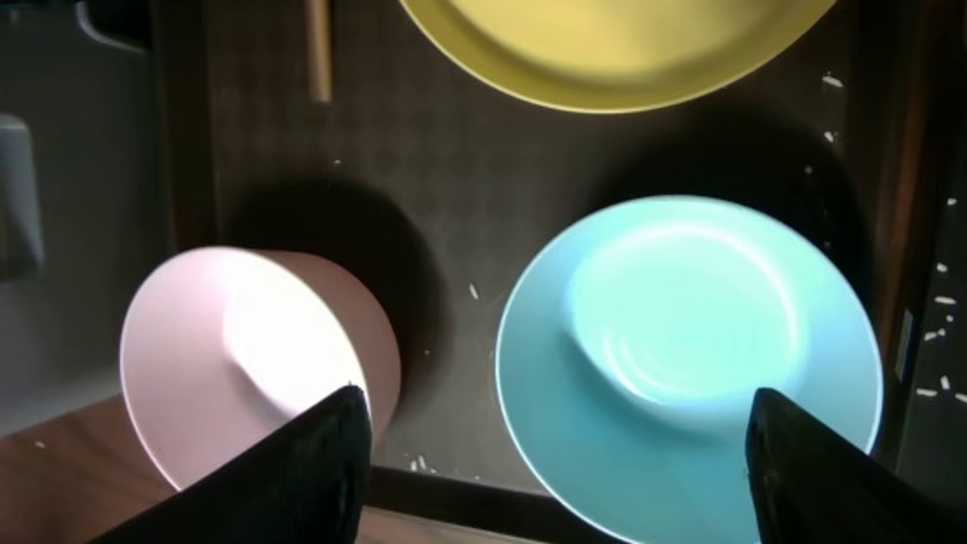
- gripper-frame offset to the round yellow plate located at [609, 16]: Right by 2.1 cm / up by 5.7 cm / forward by 15.2 cm
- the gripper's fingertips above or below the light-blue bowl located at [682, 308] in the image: Below
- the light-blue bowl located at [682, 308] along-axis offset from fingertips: 11.5 cm
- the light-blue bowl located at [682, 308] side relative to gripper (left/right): Right
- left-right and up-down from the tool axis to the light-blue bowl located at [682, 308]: Right by 5.0 cm / down by 4.7 cm
